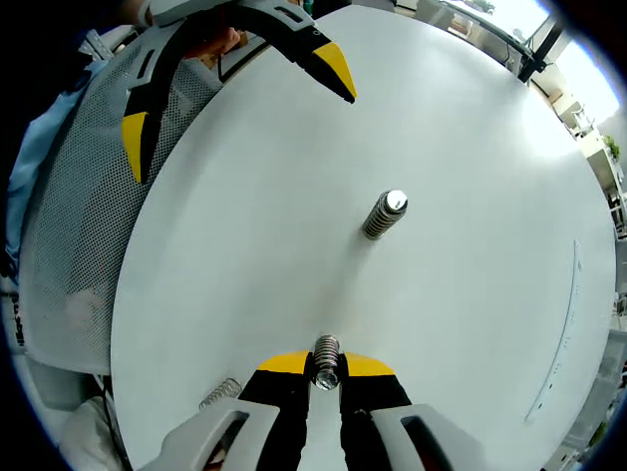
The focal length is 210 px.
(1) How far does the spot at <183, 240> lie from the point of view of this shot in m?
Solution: 0.165
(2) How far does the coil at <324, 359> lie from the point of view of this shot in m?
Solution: 0.096
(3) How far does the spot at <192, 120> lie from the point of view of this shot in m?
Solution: 0.217
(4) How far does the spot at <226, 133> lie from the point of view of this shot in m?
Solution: 0.188
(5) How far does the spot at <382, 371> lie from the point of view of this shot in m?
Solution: 0.074
